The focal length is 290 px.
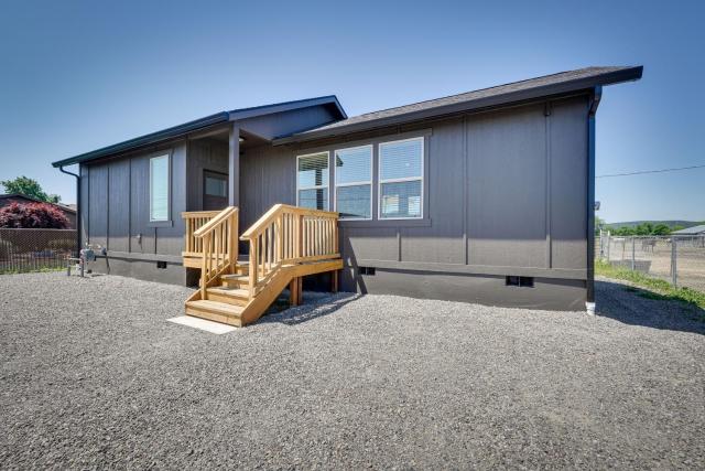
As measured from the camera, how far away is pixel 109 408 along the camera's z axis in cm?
199

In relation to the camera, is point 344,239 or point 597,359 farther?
point 344,239

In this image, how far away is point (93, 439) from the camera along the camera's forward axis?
1678 mm

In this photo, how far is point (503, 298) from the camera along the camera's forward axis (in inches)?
188

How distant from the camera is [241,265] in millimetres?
5262

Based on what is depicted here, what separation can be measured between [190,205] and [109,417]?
5.72 m

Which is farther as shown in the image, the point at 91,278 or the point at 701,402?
the point at 91,278

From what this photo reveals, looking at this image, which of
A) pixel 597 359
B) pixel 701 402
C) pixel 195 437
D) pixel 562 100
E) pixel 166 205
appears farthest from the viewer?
pixel 166 205

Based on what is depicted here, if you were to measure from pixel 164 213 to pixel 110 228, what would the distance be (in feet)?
9.05

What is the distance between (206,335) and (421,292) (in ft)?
11.8

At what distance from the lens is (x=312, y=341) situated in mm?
3320

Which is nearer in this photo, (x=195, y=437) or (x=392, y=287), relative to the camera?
(x=195, y=437)

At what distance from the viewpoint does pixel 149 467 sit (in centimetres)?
148

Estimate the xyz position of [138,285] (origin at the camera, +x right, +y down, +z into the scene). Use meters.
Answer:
(-5.17, 1.20, 6.91)

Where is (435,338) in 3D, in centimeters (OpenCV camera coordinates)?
(99, 122, 341)

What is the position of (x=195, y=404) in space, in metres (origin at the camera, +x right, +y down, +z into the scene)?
(-1.13, 1.21, 2.06)

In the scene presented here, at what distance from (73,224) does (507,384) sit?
32.2 meters

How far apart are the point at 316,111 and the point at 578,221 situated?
23.0ft

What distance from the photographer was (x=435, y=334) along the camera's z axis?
3.53 metres

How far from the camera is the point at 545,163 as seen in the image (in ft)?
14.9

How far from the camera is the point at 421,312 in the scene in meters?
4.46

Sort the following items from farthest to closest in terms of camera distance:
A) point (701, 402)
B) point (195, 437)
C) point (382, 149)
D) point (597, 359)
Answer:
point (382, 149) > point (597, 359) > point (701, 402) > point (195, 437)

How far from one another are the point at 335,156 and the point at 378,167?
1.10 metres
